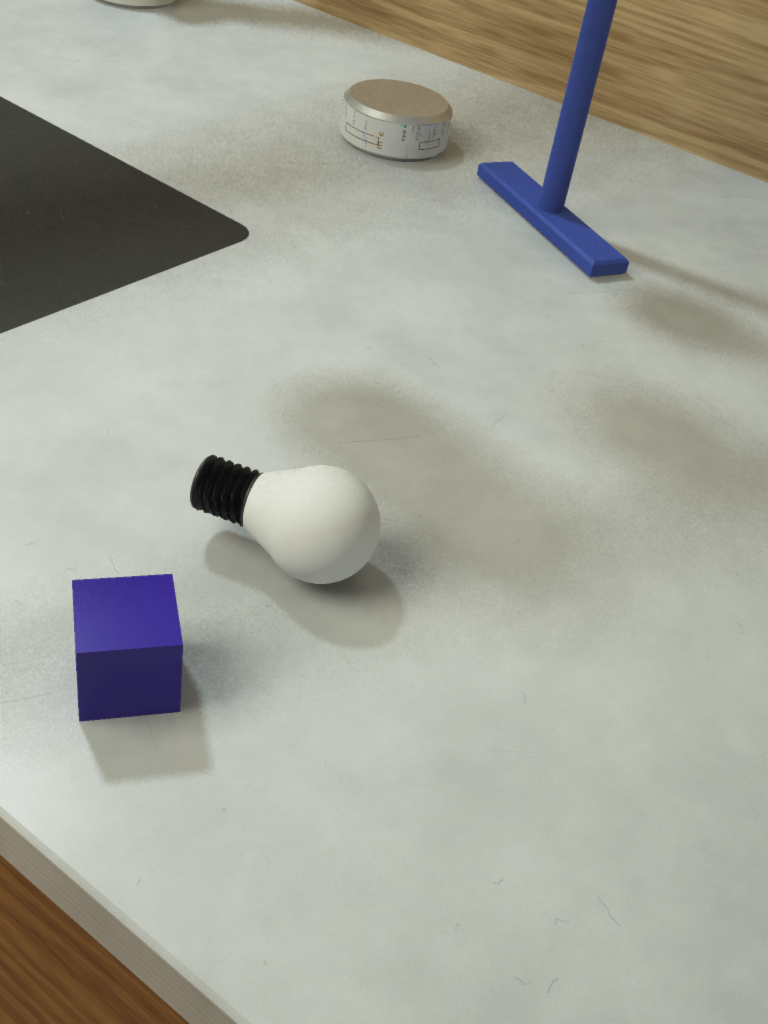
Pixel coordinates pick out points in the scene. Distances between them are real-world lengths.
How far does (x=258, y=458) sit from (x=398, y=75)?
59.1 cm

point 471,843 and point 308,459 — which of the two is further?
point 308,459

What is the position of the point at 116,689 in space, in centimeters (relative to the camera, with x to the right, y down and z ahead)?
(-9.7, 6.5, 40.9)

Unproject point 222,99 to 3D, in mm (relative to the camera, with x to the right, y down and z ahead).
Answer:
(-130, -332, 906)

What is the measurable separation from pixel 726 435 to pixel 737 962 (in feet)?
1.067

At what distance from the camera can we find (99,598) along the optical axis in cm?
41.4

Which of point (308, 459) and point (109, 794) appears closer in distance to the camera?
point (109, 794)

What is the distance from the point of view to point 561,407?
0.627 meters

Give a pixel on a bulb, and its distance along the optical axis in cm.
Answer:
(295,515), 45.8 cm

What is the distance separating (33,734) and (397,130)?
58.3 cm

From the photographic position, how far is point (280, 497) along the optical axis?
46.5cm

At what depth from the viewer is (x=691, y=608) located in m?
0.513

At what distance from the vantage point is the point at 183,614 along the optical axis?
465 mm

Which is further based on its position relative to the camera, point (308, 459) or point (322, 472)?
point (308, 459)

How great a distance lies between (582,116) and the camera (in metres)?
0.754

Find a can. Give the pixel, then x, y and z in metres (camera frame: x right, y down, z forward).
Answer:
(395, 120), at (0.009, -0.291, 0.837)

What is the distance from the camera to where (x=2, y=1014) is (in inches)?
48.39

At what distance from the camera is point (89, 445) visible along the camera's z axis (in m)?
0.541

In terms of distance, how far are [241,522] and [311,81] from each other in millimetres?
613
